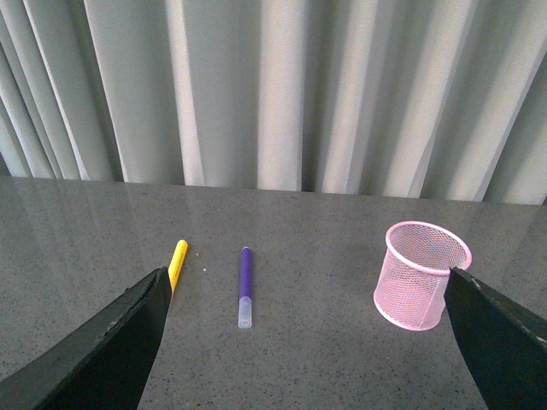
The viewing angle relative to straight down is 60 degrees.
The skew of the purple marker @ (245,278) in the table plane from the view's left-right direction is 87 degrees.
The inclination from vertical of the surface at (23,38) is 8 degrees.
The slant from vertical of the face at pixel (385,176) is 5 degrees.
